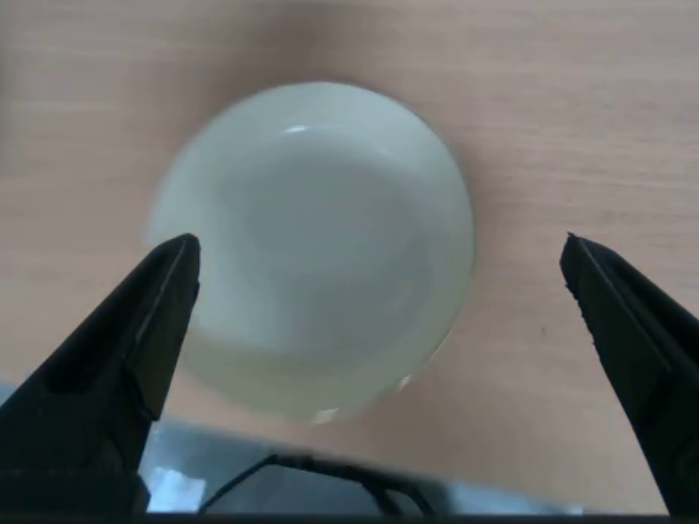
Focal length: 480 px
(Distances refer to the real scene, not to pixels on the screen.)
Between the point at (x=337, y=293) and the point at (x=656, y=270), what's the distance?
Answer:
about 124 millimeters
Which is the more faraway one, the point at (x=268, y=67) or the point at (x=656, y=270)?
Answer:
the point at (x=268, y=67)
What depth would a depth sensor at the camera report for the small bowl near (x=315, y=240)?
Answer:
about 209 millimeters
what depth is the point at (x=337, y=293) at
Answer:
about 200 millimeters
The point at (x=557, y=339) is less than 400 millimeters from camera, true? (yes/no)
Answer:
yes
From where the camera stands, is the point at (x=50, y=272) or the point at (x=431, y=411) closer?
Answer:
the point at (x=431, y=411)
How much distance lies between the point at (x=557, y=339) and the small bowl near (x=315, y=240), point to point?
Answer:
about 105 millimeters
Report the depth value at the point at (x=386, y=204).
Answer:
about 207 millimeters
